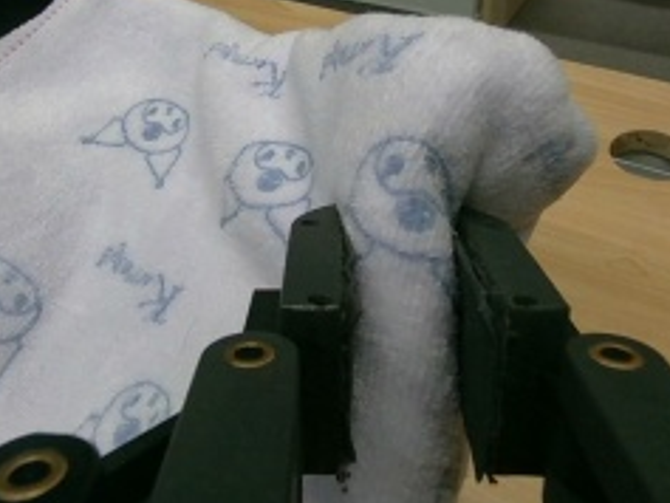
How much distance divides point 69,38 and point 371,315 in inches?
5.39

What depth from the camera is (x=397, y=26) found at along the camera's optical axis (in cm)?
9.6

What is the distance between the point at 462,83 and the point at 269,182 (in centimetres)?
5.2

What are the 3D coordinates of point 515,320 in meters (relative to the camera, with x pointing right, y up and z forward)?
(0.021, -0.008, 0.072)

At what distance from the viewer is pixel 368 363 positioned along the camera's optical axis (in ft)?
0.29

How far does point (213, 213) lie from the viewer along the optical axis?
0.13 m

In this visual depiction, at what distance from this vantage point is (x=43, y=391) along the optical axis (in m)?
0.12

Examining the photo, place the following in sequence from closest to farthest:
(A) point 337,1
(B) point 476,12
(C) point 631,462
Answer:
(C) point 631,462 < (B) point 476,12 < (A) point 337,1

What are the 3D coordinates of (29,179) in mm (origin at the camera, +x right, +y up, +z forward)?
(-73, 17, 146)

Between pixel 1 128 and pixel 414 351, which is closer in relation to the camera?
pixel 414 351

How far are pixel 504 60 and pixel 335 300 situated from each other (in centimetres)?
4.4

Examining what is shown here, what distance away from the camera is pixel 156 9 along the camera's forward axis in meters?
0.17

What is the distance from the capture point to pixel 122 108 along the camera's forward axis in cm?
16.2

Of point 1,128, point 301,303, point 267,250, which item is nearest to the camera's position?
point 301,303

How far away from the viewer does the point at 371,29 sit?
0.326 feet

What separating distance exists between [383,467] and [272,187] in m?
0.06

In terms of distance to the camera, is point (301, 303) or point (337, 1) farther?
point (337, 1)

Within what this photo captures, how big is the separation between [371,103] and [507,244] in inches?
1.14

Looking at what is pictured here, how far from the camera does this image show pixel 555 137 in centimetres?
9.2

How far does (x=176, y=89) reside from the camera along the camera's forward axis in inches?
6.41

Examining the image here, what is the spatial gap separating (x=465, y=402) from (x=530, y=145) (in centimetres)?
3.9

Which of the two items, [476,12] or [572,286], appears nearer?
[572,286]

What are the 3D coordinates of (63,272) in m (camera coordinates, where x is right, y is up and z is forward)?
(-0.058, -0.004, 0.131)
